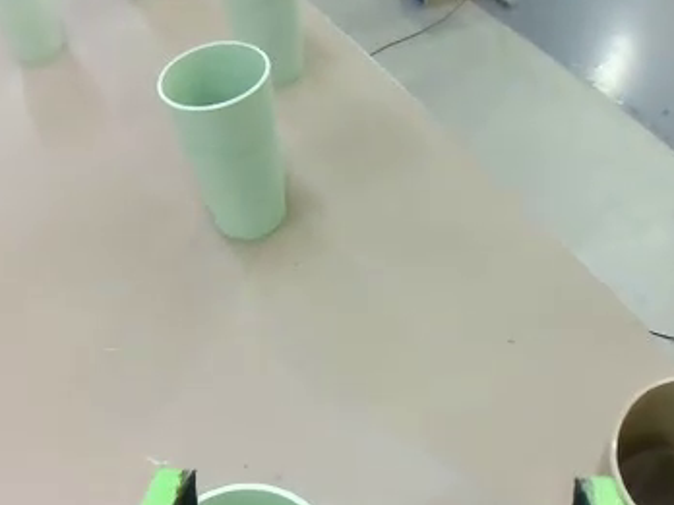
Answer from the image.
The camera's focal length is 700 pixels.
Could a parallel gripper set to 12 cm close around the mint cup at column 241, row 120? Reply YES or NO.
YES

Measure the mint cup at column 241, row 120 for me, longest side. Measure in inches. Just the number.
6.8

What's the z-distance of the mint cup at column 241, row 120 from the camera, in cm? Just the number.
50.4

